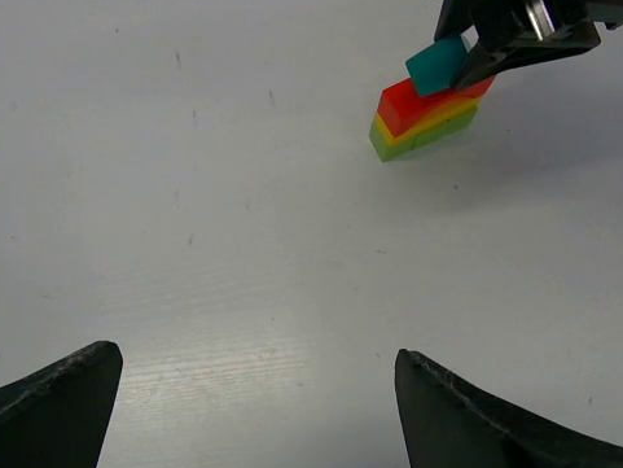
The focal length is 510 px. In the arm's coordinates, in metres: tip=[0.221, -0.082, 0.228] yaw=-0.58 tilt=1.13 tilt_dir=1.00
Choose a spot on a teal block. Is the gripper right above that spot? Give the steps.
Teal block: at (434, 68)
Where the gripper would land: (274, 398)
Offset right in the image ≈ 0.101 m
Offset up in the image ≈ 0.195 m
Image right, in the arm's axes = (cos(yaw), sin(yaw)) = (cos(-0.58), sin(-0.58)) = (0.836, -0.548)
Image up, in the arm's axes = (-sin(yaw), cos(yaw)) = (0.548, 0.836)
Move = offset right × image right + offset up × image up = 0.101 × (0.836, -0.548) + 0.195 × (0.548, 0.836) = (0.191, 0.108) m
New position = tip + move = (0.221, -0.082) + (0.191, 0.108) = (0.412, 0.026) m
Length of the move = √(0.191² + 0.108²) = 0.219 m
Lined up (within 0.02 m)? 0.219 ≥ 0.02, so no
